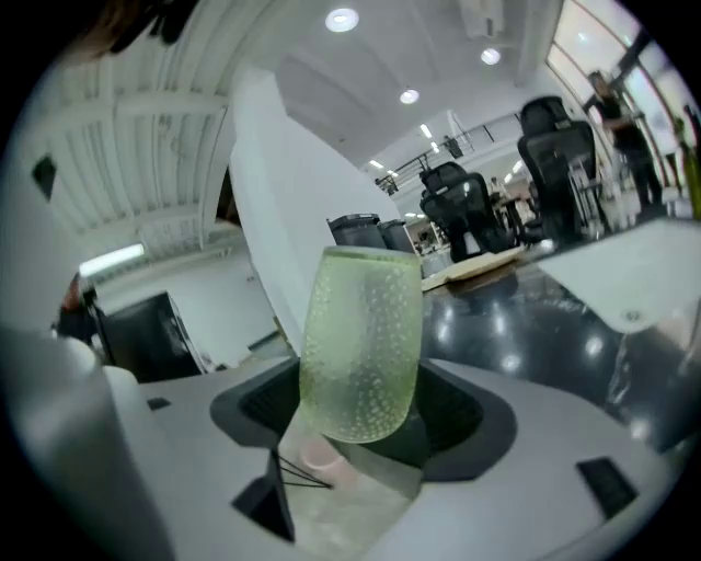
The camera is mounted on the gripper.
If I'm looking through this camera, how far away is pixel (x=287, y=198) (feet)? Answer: 2.0ft
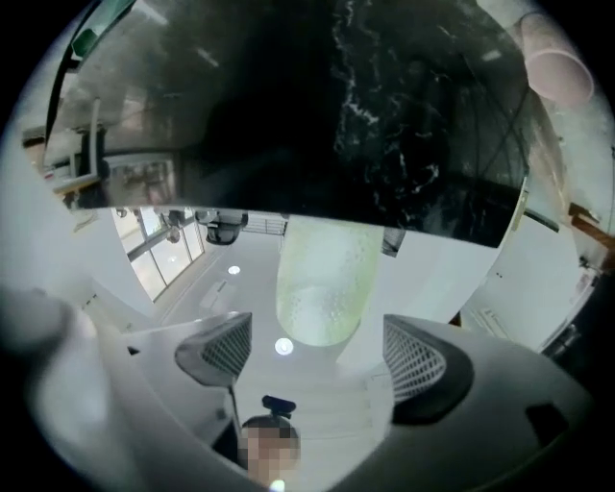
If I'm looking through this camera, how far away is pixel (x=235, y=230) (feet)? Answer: 3.4ft
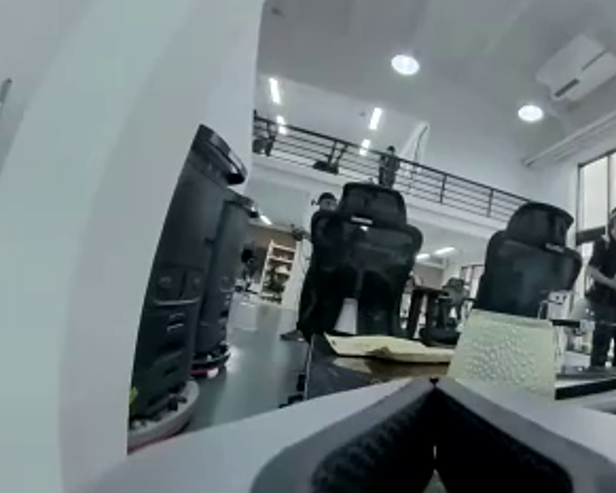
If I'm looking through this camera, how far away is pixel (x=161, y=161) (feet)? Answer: 2.0ft
